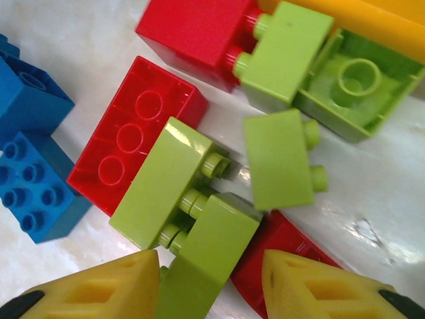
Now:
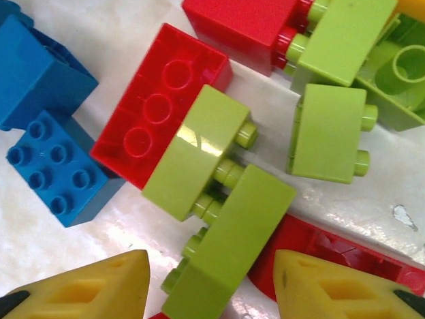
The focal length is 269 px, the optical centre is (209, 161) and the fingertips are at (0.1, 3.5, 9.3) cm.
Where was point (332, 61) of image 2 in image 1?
[272, 78]
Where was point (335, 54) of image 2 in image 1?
[275, 71]
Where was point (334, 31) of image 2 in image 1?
[274, 48]
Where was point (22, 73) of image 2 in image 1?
out of view
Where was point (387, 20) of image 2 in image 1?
[324, 37]
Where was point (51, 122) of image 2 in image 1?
[26, 143]
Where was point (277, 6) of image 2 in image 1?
[221, 27]
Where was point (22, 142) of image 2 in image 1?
[0, 162]
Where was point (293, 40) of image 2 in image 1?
[238, 59]
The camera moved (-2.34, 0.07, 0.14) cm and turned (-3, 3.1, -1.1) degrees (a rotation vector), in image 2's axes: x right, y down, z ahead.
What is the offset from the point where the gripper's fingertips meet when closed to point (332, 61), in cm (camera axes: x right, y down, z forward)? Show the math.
In image 1: (272, 78)
Lens distortion: small
Corrected for the turn = (272, 78) rotated by (3, -3.1, 1.1) degrees = (260, 64)
Shift in x = 260 - 332 = -72 px
Pixels from centre = 260 - 209 = 51 px
Depth = (focal length × move right - pixels from centre × move ahead) / shift = (269 × (-2.34) - 51 × 0.14) / (-72) = (-629.46 - 7.14) / (-72) = -636.6 / (-72) = 8.8 cm
Right of the camera = (x - centre x) × depth / focal length = (332 - 209) × 8.8 / 269 = 4.0 cm
Down from the camera = (y - centre y) × depth / focal length = (61 - 161) × 8.8 / 269 = -3.3 cm
Offset = (right, down, depth) - fingertips = (4.0, -3.3, 8.8) - (0.1, 3.5, 9.3) = (3.9, -6.8, -0.5) cm
Is that point where the fingertips would close? no
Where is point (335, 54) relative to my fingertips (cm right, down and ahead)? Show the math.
In image 1: (275, 71)
Lens distortion: small
Corrected for the turn = (275, 71) rotated by (3, -3.1, 1.1) degrees = (263, 57)
Shift in x = 263 - 335 = -72 px
Pixels from centre = 263 - 209 = 54 px
Depth = (focal length × move right - pixels from centre × move ahead) / shift = (269 × (-2.34) - 54 × 0.14) / (-72) = (-629.46 - 7.56) / (-72) = -637.02 / (-72) = 8.8 cm
Right of the camera = (x - centre x) × depth / focal length = (335 - 209) × 8.8 / 269 = 4.1 cm
Down from the camera = (y - centre y) × depth / focal length = (54 - 161) × 8.8 / 269 = -3.5 cm
Offset = (right, down, depth) - fingertips = (4.1, -3.5, 8.8) - (0.1, 3.5, 9.3) = (4.0, -7.0, -0.5) cm
Is that point where the fingertips would close? no
